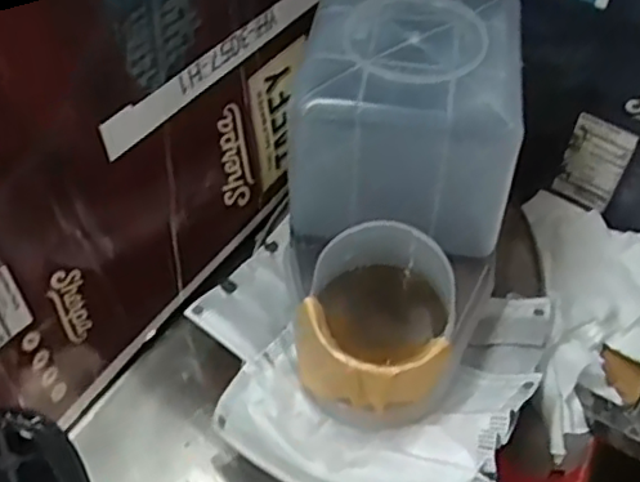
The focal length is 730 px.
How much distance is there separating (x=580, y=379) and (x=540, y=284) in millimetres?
77

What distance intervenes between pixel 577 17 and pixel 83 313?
0.378 meters

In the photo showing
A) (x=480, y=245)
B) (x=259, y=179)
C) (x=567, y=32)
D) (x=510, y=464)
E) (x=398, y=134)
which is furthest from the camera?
(x=510, y=464)

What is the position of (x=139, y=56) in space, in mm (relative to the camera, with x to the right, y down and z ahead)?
(-102, -105, 417)

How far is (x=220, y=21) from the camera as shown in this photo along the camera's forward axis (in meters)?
0.466

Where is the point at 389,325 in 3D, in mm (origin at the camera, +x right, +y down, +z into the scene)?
(43, 52, 450)

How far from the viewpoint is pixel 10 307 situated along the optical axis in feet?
1.312

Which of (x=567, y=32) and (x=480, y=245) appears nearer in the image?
(x=480, y=245)

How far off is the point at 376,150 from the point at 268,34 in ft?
0.496

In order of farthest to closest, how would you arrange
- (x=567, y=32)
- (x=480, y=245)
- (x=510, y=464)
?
(x=510, y=464)
(x=567, y=32)
(x=480, y=245)

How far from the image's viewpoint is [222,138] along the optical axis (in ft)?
1.687

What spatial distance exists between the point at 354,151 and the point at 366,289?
0.321 ft

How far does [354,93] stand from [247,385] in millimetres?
185

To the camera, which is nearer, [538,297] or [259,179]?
[538,297]

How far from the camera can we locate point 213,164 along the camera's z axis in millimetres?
515

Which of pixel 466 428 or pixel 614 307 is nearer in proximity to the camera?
pixel 466 428

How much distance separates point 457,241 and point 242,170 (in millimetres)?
179

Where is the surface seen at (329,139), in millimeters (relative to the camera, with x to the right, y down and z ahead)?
(5, -58, 419)

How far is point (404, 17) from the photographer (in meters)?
0.452

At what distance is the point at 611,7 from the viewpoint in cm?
47.0

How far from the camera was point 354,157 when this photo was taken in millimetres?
420

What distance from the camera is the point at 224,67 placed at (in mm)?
484

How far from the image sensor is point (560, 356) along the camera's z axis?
0.471 meters
